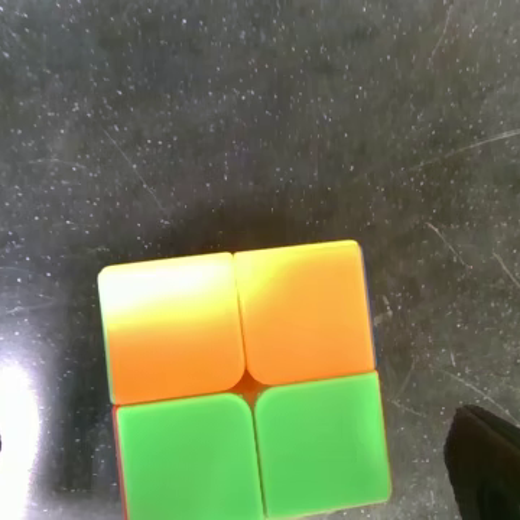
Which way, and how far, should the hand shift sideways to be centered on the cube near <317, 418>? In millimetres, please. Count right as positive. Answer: 20
